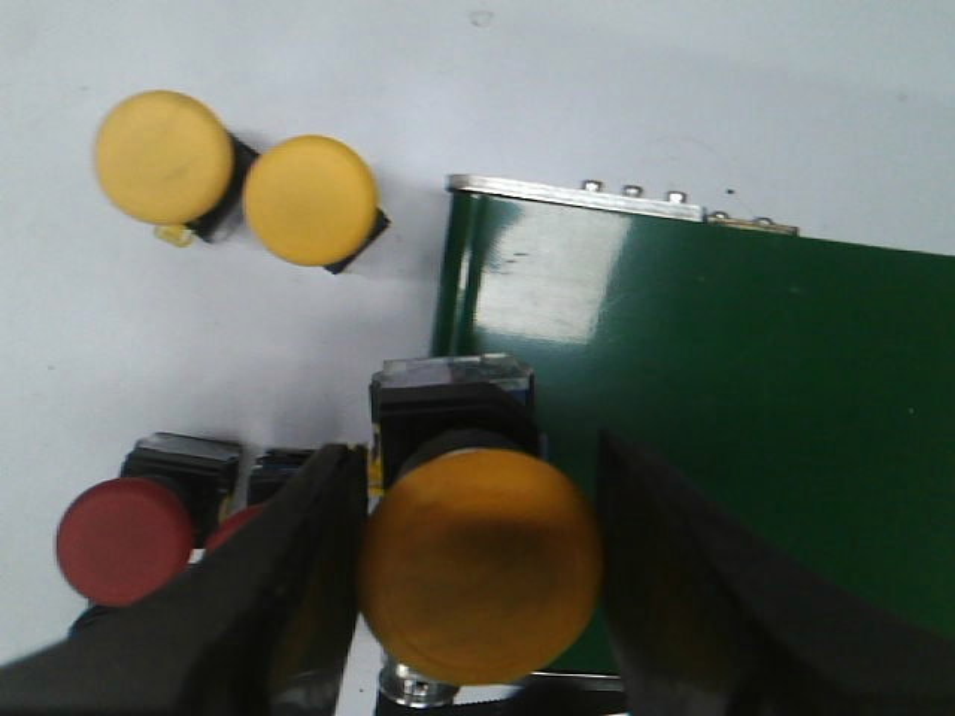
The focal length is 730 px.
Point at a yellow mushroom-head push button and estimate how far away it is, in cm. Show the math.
Location: (482, 566)
Endpoints: (360, 566), (600, 566)
Apparent span = 600 - 360 = 240 px
Real span ~ 3.6 cm
Distance from the camera = focal length * real span / apparent span = 730 * 3.6 / 240 = 10.9 cm
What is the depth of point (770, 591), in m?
0.074
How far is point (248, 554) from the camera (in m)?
0.083
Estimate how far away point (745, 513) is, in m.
0.240
